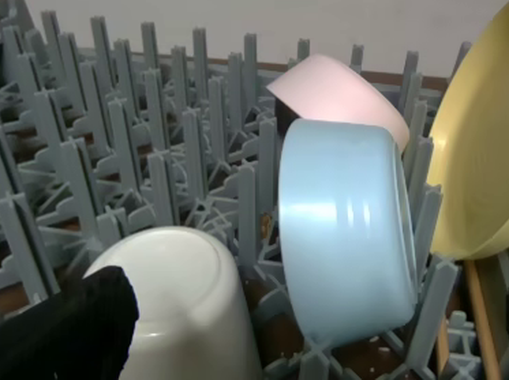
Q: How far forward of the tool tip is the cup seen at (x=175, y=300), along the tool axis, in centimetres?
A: 4.1 cm
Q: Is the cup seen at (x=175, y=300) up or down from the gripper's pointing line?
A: down
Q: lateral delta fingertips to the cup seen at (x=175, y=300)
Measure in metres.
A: left: 0.050 m
